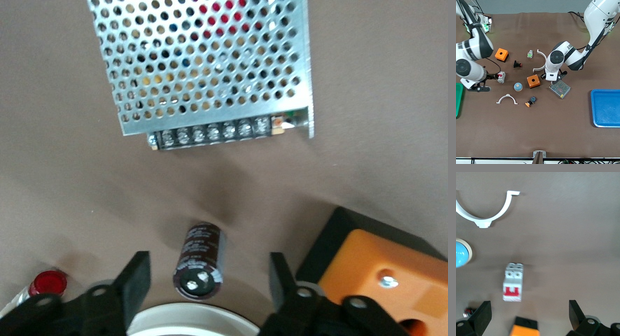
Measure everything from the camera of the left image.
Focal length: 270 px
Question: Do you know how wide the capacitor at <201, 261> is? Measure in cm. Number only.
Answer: 2.7

